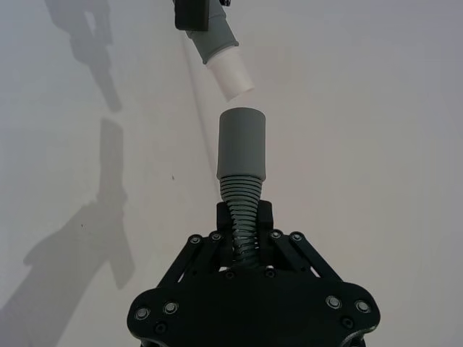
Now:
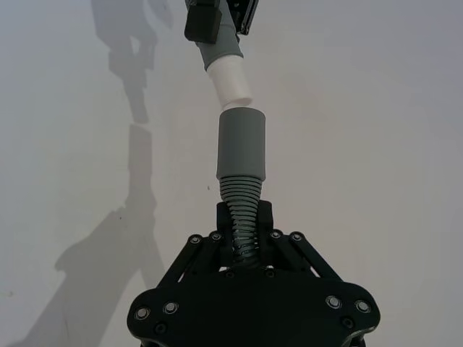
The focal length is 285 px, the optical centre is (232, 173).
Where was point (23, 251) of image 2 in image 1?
out of view
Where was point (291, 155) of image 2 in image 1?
hidden
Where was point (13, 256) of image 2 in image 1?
out of view
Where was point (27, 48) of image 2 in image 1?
out of view
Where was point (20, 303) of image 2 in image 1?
out of view
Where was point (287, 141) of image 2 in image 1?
hidden
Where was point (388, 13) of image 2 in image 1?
out of view
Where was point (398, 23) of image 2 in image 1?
out of view
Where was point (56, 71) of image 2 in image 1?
out of view
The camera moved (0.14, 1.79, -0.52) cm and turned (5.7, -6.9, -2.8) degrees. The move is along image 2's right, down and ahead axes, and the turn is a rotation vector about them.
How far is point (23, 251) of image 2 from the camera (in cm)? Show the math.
In image 1: out of view, so can't triangulate
Estimated depth ≈ 16.8 cm
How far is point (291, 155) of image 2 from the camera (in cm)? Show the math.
In image 1: hidden, so can't triangulate
Estimated depth ≈ 51.5 cm
